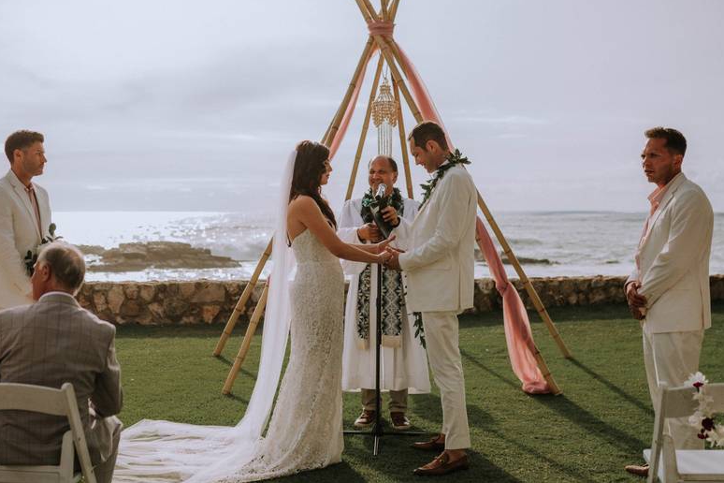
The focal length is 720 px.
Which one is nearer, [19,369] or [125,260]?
[19,369]

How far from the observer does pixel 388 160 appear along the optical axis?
531 cm

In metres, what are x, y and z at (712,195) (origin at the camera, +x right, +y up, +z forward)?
(16.69, 2.21, 34.15)

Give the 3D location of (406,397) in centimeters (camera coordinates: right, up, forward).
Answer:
(33, -116, 534)

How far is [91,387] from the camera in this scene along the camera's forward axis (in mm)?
2898

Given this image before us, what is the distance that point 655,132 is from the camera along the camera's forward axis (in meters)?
3.92

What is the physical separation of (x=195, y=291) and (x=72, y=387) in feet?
22.1

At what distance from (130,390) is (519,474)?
137 inches

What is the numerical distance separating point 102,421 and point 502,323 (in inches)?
261

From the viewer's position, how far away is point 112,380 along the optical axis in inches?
116

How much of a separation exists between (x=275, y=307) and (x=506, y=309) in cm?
233

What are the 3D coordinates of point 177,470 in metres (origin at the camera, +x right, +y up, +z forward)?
(-1.08, -1.33, 4.21)

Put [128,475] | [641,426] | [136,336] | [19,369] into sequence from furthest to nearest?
1. [136,336]
2. [641,426]
3. [128,475]
4. [19,369]

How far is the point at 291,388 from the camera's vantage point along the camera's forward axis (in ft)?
14.4

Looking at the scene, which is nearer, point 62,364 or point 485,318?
point 62,364

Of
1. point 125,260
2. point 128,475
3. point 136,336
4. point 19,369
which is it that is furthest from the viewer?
point 125,260

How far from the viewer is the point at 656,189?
4039 millimetres

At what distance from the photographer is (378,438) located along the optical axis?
4.74m

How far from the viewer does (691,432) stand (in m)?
3.71

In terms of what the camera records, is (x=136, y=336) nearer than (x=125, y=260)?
Yes

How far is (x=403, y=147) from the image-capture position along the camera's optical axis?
706cm

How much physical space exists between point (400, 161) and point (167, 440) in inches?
151

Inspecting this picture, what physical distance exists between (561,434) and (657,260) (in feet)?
5.40
